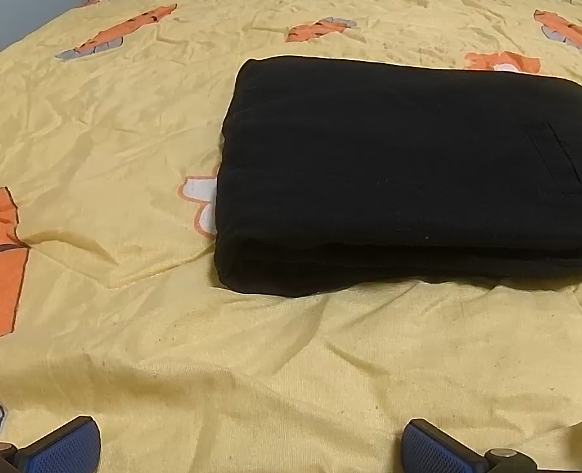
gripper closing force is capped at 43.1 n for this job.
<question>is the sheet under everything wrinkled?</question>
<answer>yes, it's wrinkled</answer>
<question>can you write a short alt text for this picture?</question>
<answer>a folded piece of dark fabric rests on a yellow patterned bedsheet, with gripper tips at the bottom edge.</answer>
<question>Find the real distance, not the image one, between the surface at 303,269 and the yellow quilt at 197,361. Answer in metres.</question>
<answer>0.055 m</answer>
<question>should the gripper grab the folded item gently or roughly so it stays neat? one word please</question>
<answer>gently</answer>
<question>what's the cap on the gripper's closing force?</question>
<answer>the closing force is capped at 43.1 n.</answer>
